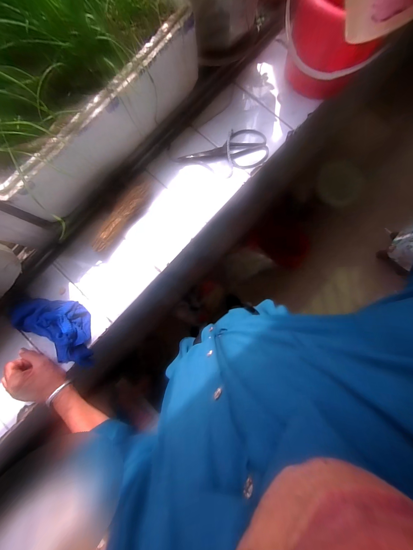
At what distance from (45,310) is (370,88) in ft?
6.273

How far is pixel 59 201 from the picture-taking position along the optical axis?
1.288ft

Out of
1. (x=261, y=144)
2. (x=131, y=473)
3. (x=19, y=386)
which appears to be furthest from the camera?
(x=261, y=144)

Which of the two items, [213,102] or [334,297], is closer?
[213,102]

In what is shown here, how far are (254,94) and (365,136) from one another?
4.447ft

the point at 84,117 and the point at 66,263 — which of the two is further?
the point at 66,263

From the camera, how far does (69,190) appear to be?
0.395m

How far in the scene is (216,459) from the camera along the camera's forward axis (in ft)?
0.621

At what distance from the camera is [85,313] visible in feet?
1.494

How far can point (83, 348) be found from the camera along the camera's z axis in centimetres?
44.8

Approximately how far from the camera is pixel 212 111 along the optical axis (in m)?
0.493

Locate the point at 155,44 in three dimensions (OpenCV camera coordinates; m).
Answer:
(-0.083, -0.375, 0.341)

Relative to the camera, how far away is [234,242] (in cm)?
122.7

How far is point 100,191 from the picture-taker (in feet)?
1.488

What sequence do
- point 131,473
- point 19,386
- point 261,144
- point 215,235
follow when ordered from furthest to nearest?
point 215,235 → point 261,144 → point 19,386 → point 131,473

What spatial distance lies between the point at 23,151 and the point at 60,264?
0.226 m

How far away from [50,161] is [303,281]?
134.4cm

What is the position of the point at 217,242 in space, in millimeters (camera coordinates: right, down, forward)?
(60, -181, 1174)

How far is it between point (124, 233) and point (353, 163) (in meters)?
1.538

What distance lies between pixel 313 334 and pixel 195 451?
18.6 centimetres

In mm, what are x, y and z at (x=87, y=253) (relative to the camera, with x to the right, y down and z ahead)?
(-273, -50, 481)

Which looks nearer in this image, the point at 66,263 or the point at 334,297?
the point at 66,263

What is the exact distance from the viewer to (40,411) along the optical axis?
469 millimetres
